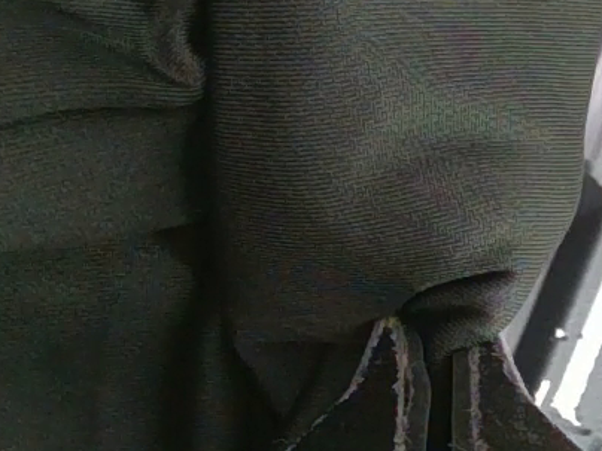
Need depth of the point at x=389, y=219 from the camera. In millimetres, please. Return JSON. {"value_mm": 135}
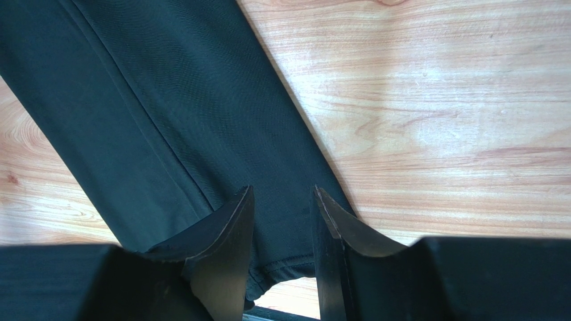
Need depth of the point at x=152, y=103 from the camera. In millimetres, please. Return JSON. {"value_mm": 227}
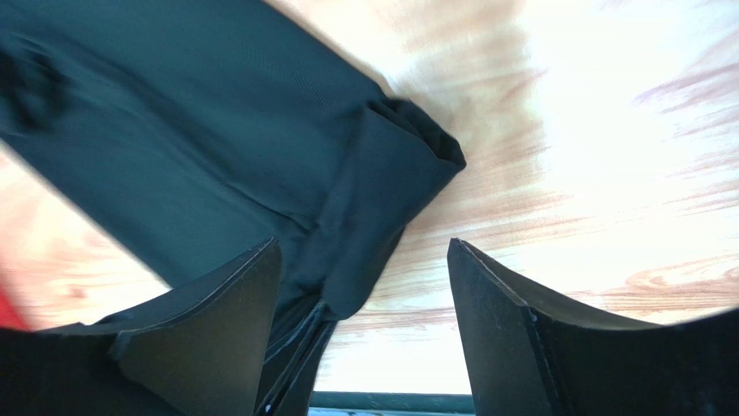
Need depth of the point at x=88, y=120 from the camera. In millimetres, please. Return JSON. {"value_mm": 273}
